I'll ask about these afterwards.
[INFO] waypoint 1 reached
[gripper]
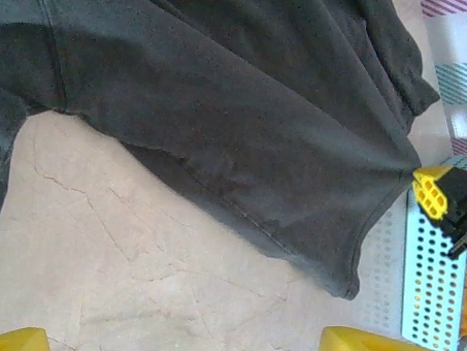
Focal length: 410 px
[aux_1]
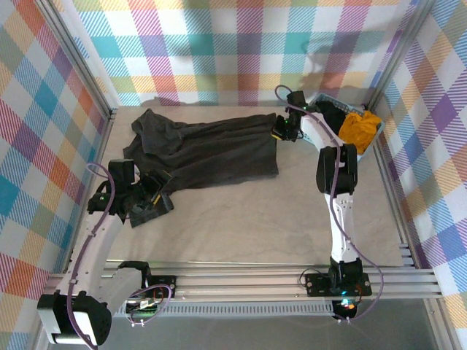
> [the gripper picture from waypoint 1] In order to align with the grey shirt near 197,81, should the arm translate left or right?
Right.
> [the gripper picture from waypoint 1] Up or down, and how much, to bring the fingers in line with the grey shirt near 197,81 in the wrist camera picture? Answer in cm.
Up by 2.2 centimeters.
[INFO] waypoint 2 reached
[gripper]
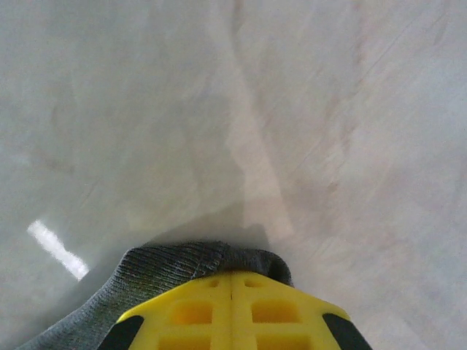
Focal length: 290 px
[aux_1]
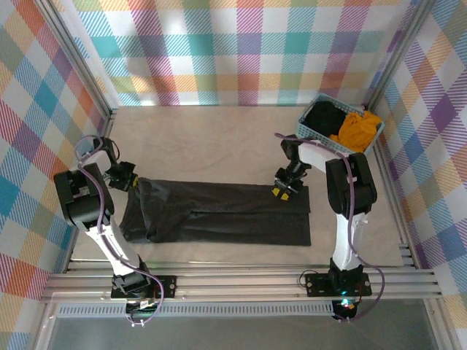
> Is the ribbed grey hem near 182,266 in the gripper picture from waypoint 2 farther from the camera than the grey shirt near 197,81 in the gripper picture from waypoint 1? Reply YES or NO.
NO.
